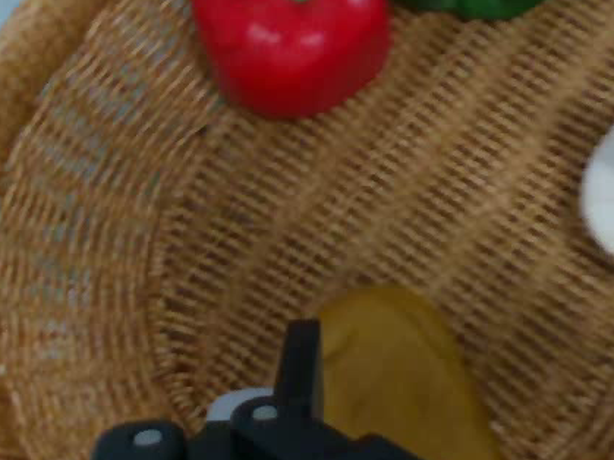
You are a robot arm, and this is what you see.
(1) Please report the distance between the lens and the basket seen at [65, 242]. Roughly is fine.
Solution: Around 13 in.
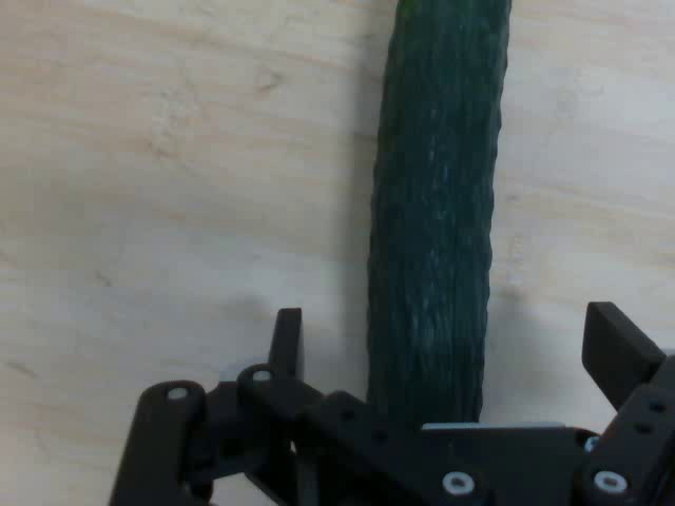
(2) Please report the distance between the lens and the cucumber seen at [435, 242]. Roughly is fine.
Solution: Around 7 in.
